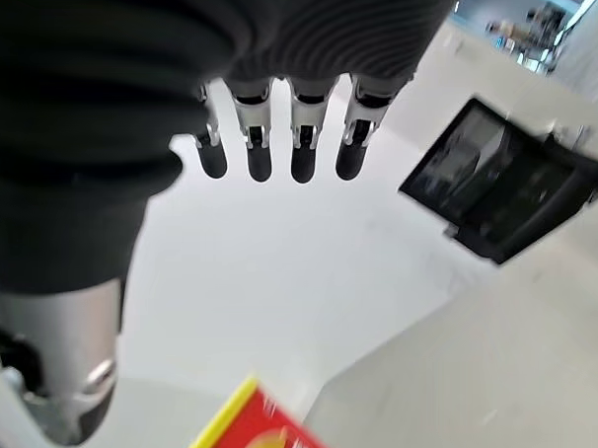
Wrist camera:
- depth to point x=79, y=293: 5.8 cm
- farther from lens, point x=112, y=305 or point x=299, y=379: point x=299, y=379
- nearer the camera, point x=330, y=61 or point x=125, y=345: point x=330, y=61
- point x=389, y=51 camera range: 8.1 cm
